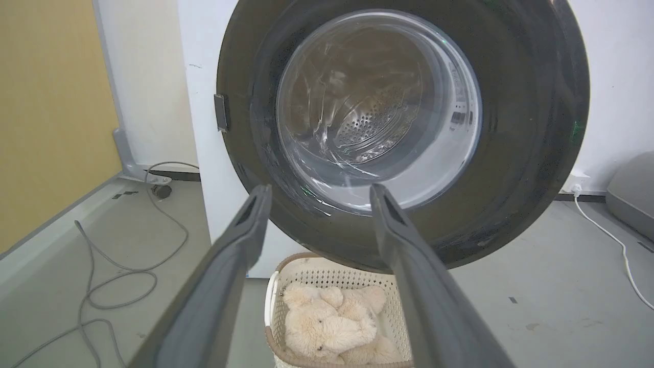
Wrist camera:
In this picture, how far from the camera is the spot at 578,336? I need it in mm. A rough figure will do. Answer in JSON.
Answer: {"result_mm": 608}
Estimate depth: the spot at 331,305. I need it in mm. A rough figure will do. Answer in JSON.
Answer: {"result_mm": 505}
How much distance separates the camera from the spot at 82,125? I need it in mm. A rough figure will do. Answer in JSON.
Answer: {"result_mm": 787}
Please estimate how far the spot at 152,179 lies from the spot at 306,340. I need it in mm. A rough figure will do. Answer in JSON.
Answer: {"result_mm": 940}
